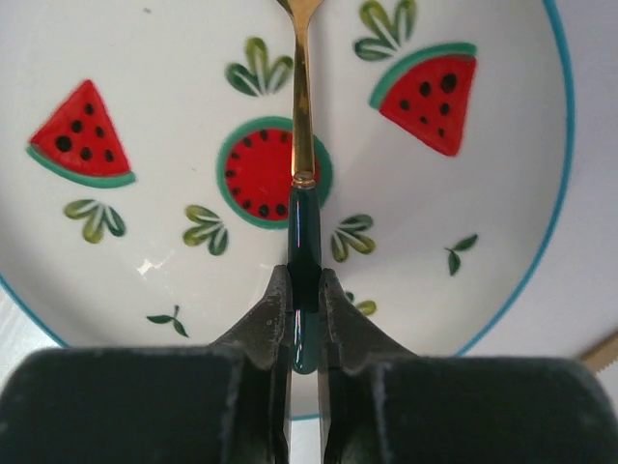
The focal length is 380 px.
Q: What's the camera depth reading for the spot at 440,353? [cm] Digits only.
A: 17.0
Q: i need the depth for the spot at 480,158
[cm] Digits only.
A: 13.6
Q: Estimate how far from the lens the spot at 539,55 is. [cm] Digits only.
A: 12.4
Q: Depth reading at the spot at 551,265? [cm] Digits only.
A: 16.1
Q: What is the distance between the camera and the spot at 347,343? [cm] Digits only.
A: 7.7
